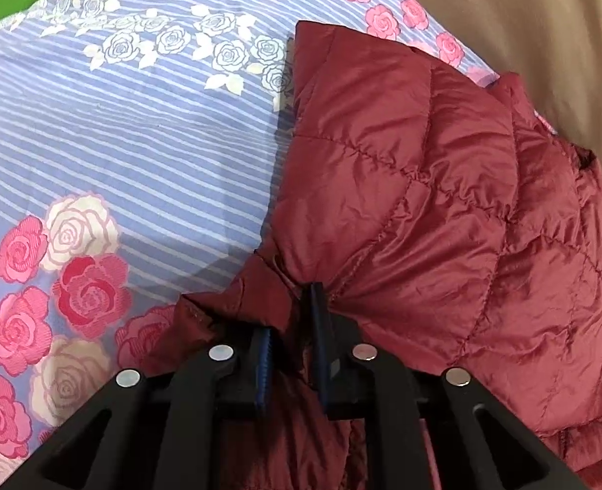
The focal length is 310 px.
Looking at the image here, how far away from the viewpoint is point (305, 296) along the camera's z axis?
11.8cm

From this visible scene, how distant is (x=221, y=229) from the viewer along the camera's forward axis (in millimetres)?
141

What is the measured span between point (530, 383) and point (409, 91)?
189mm

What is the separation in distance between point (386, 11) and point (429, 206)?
0.653 ft

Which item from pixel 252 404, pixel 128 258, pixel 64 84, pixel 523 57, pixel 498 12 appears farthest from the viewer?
pixel 523 57

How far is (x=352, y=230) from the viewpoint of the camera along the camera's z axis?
13.2cm

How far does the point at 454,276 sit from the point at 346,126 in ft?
0.29

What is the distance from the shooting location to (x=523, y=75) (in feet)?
0.74

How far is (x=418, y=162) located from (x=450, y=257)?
0.05m

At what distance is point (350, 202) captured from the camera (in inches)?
5.22

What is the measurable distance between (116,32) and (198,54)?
0.226 ft

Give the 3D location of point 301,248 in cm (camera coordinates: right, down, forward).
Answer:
(0.0, 0.2, 12.6)

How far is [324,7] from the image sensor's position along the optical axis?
0.19 meters

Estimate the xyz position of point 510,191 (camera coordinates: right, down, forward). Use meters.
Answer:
(0.134, -0.031, 0.161)

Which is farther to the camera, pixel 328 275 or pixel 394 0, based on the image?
pixel 394 0

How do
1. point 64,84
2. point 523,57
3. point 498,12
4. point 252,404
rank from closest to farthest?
point 252,404, point 64,84, point 498,12, point 523,57

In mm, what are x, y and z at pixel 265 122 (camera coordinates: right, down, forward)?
(-22, -76, 179)

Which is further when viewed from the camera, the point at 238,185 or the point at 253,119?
the point at 253,119

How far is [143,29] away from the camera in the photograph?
15.7 cm

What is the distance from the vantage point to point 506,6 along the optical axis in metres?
0.17

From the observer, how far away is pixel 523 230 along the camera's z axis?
15.5cm

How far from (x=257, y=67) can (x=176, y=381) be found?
0.19 metres

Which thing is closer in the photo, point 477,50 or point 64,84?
point 64,84
